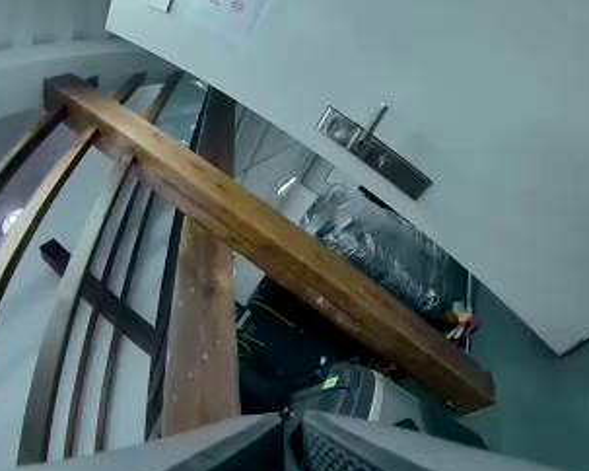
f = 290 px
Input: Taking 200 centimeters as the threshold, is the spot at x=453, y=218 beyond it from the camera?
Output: No.
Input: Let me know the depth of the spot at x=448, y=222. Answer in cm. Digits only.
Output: 78.9
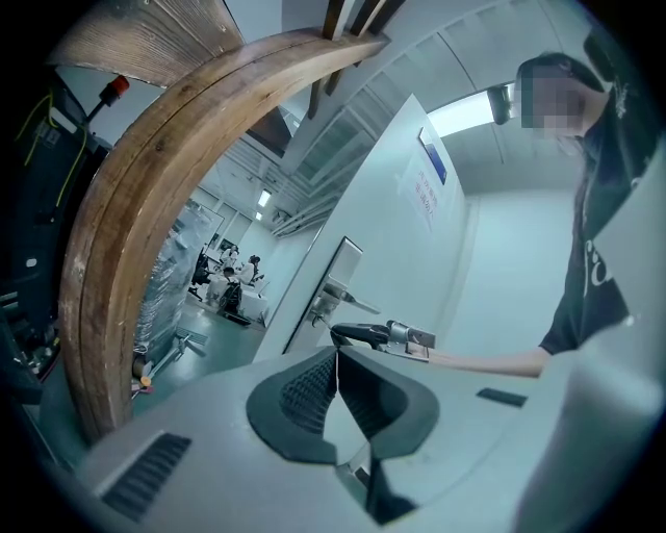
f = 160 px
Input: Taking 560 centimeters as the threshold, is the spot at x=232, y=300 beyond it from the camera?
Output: No.
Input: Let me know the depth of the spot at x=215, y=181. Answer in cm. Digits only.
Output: 364.7
